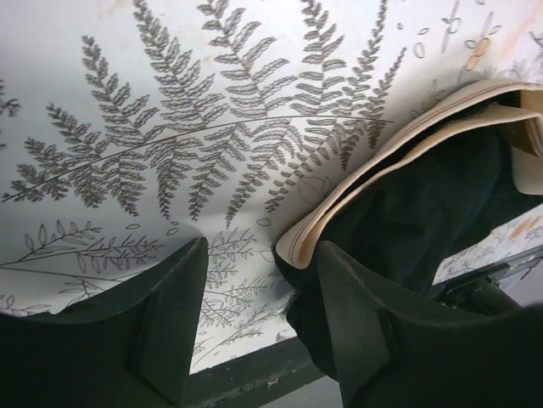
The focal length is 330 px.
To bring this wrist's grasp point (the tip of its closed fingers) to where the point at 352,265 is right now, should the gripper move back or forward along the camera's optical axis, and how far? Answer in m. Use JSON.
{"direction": "back", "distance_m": 0.041}

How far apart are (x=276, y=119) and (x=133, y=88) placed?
0.05 m

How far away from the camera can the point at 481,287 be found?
1.553 ft

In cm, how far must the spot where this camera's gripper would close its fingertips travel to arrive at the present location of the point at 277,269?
5.2

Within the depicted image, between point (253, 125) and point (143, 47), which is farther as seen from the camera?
point (253, 125)

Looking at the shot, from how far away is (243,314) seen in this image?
0.21 meters

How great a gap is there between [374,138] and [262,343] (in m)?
0.17

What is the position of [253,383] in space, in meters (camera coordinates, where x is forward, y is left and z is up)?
(0.292, 0.010, -0.155)

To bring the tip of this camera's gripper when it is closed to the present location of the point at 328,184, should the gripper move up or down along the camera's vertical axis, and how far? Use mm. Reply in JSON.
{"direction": "up", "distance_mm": 30}

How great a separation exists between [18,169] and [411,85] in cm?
16.3

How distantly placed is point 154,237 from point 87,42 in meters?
0.07

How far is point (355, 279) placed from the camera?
9.6 centimetres

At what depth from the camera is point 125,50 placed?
3.59 inches

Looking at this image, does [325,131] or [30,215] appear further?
[325,131]

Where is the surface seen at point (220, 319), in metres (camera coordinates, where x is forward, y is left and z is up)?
(0.199, 0.027, -0.067)

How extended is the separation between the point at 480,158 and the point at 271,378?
25.2 centimetres

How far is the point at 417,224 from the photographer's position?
14.7 centimetres

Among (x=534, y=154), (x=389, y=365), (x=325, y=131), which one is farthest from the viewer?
(x=534, y=154)

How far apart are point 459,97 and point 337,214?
84 mm

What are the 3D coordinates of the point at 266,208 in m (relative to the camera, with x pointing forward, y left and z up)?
(0.160, -0.001, -0.001)

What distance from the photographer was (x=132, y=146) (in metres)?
0.11

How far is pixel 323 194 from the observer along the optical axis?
0.578 ft

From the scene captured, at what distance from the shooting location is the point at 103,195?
4.49 inches

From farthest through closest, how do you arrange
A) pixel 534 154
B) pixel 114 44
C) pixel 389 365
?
pixel 534 154 → pixel 114 44 → pixel 389 365

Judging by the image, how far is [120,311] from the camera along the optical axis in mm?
70

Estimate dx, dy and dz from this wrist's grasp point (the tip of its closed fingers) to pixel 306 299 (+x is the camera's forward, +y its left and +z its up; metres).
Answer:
(0.043, -0.026, -0.035)

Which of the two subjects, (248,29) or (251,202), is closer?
(248,29)
